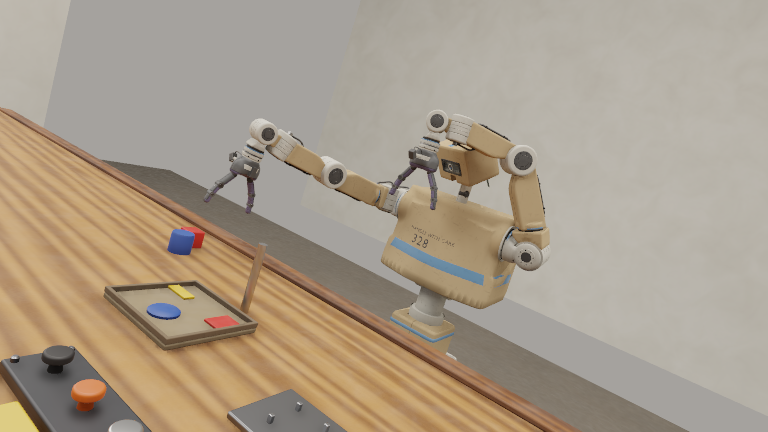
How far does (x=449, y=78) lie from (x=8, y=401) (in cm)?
634.2

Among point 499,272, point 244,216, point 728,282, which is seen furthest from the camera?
point 244,216

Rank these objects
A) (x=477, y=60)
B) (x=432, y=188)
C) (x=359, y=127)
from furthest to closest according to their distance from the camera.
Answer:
(x=359, y=127), (x=477, y=60), (x=432, y=188)

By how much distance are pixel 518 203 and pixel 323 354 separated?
74.8cm

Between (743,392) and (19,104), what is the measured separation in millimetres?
7244

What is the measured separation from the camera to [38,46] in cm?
403.2

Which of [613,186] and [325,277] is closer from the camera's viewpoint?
[325,277]

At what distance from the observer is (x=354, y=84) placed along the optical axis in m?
7.265

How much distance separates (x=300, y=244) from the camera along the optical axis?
16.866 feet

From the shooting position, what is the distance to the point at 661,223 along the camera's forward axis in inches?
193.84

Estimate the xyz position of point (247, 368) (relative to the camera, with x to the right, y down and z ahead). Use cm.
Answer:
(-23.7, 26.5, 80.1)

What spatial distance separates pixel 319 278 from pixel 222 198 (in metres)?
2.750

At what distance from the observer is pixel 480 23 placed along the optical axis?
243.18 inches

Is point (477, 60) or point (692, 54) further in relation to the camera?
point (477, 60)

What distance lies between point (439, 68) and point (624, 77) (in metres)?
2.372

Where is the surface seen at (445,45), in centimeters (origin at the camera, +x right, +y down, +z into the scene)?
(86.1, -238.6, 644.0)

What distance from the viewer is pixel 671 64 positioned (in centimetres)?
496.0

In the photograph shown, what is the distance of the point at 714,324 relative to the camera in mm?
4627

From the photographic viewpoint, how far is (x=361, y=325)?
1156 millimetres

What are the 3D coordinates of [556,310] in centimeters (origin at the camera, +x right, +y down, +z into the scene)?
(204.0, 111.8, 544.4)

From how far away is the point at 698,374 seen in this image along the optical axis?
4674 millimetres

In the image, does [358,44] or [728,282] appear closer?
[728,282]

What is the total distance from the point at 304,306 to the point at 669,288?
16.140 feet
